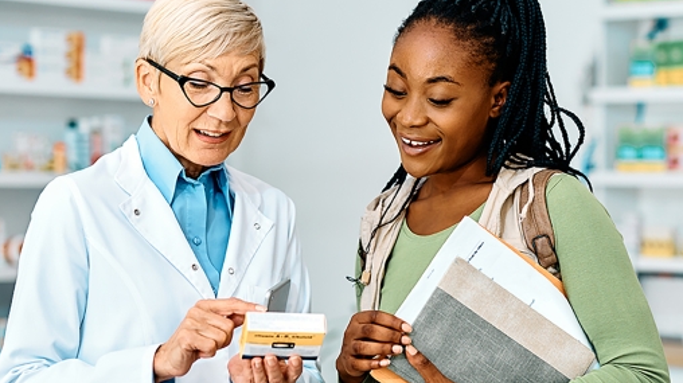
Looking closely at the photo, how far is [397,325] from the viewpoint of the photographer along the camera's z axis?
4.53ft

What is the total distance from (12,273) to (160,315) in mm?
1890

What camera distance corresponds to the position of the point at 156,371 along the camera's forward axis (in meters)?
1.38

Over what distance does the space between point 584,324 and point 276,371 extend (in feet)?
1.50

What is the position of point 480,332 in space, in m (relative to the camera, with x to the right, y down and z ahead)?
(0.21, 0.21, 1.36)

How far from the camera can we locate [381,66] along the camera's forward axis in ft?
14.7

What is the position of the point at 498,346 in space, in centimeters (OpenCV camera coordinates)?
(23, 23, 136)

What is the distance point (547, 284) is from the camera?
4.40 ft

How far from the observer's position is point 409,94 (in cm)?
146

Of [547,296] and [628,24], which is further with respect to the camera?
[628,24]

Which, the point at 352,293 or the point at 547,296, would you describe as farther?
the point at 352,293

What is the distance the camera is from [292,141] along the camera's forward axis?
405 cm

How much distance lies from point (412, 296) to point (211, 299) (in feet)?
1.03

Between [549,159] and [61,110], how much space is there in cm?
241

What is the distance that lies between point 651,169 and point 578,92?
55 cm

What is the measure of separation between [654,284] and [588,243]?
112 inches

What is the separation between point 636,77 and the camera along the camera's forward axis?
404cm

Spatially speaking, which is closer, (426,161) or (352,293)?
(426,161)

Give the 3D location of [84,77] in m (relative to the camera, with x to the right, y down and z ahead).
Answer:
(-0.92, -0.41, 3.30)

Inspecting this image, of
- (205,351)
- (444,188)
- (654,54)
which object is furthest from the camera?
(654,54)

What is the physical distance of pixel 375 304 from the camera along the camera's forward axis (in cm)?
154

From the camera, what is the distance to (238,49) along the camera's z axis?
4.82ft

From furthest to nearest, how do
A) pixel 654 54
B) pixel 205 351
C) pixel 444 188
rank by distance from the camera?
pixel 654 54, pixel 444 188, pixel 205 351
